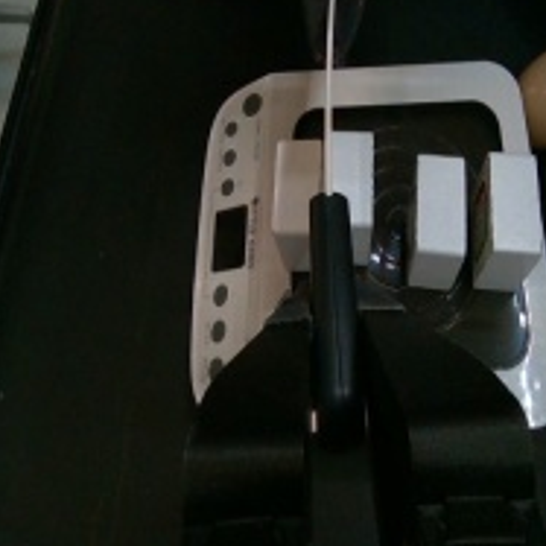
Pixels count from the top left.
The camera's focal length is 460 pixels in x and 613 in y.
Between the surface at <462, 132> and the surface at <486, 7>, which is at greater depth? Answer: the surface at <486, 7>
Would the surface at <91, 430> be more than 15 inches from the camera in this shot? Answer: nope
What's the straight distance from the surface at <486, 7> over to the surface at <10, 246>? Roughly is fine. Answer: 13 inches
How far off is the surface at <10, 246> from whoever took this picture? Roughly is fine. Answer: 12 inches
